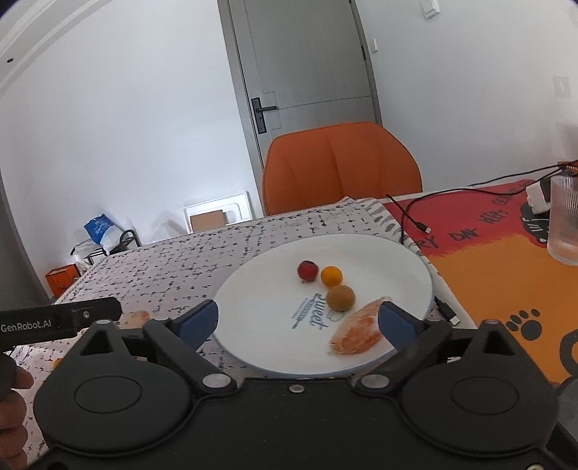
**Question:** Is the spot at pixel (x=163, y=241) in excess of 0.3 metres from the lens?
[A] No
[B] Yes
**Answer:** [B]

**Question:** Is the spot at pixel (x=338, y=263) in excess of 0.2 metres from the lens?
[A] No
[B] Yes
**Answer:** [B]

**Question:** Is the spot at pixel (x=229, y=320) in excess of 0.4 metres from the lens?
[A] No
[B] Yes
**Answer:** [A]

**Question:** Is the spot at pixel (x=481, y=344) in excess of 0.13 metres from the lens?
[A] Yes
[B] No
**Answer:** [B]

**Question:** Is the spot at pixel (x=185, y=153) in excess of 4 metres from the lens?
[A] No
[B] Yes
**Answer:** [A]

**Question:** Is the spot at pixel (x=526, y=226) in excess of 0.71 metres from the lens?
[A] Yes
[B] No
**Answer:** [B]

